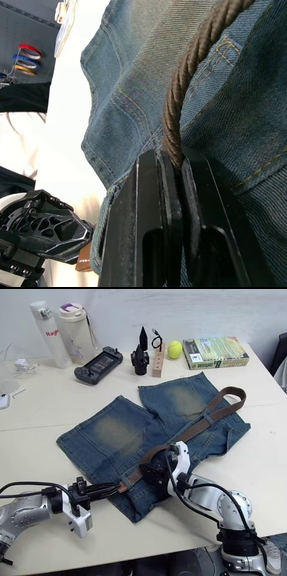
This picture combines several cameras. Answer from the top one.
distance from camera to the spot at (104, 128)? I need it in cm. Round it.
19 centimeters
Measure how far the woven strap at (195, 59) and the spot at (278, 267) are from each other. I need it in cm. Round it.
7 centimeters
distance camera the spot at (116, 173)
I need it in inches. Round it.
7 inches
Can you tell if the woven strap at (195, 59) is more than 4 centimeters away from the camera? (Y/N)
Y
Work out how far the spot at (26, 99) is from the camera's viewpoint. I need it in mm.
952 millimeters
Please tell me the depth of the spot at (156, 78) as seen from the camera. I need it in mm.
146 millimeters
